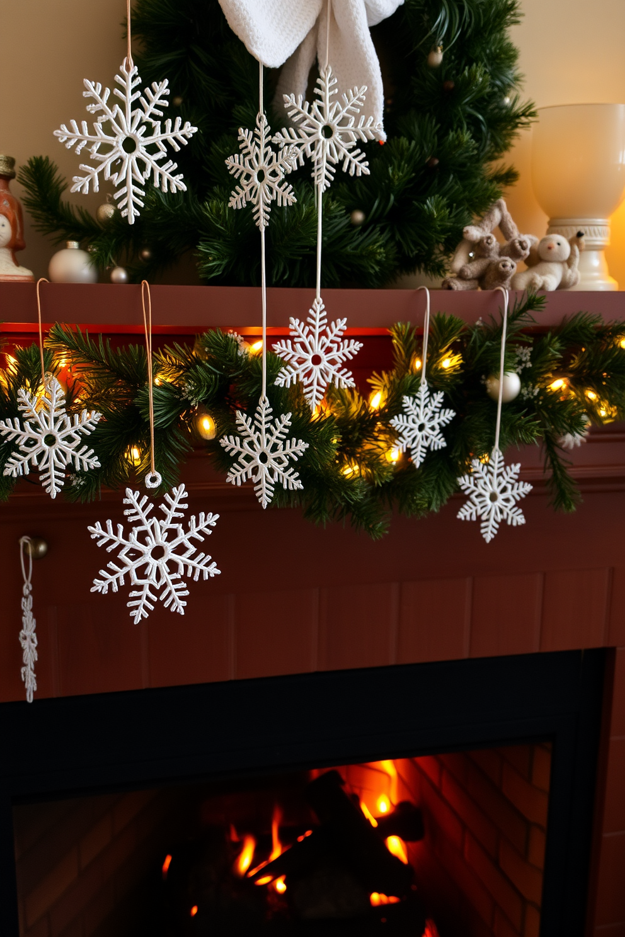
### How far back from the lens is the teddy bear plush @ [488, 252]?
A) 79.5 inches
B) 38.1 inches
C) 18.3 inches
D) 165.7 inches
B

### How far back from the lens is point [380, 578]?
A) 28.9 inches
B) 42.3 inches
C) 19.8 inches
B

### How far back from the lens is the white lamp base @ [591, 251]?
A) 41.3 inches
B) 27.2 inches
A

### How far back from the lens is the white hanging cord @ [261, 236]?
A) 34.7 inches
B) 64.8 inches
A

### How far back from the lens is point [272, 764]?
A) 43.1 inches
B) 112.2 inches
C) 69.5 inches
A

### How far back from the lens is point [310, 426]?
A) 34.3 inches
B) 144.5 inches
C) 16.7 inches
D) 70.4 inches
A

